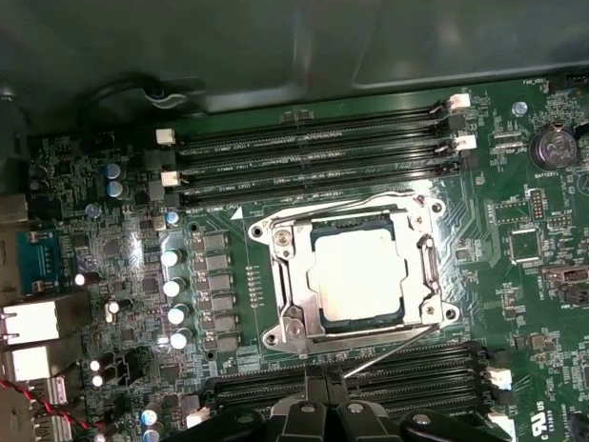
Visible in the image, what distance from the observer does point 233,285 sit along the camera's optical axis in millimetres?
193

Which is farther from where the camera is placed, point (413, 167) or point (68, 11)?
point (413, 167)

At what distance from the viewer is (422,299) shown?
7.47 inches

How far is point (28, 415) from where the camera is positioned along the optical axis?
17.1 centimetres

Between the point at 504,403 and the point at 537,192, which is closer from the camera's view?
the point at 504,403

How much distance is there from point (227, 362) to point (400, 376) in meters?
0.089

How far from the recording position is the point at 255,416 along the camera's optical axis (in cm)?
9.7

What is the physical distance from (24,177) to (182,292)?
0.098 m

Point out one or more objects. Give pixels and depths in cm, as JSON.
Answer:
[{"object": "cpu cover", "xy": [296, 280], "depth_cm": 18.8}, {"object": "green motherboard", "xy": [488, 280], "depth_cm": 19.6}]

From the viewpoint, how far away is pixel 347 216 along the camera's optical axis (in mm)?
191

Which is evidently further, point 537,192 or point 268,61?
point 537,192

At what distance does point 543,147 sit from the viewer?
19.4 cm

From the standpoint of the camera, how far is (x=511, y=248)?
19.8 cm

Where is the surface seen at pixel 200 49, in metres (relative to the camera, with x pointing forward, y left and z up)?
(0.139, 0.034, 0.063)

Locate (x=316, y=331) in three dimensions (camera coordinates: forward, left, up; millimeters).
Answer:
(187, -11, -55)

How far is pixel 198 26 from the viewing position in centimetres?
12.4

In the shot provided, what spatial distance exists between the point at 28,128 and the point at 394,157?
0.182 m

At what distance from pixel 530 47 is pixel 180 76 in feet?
0.513
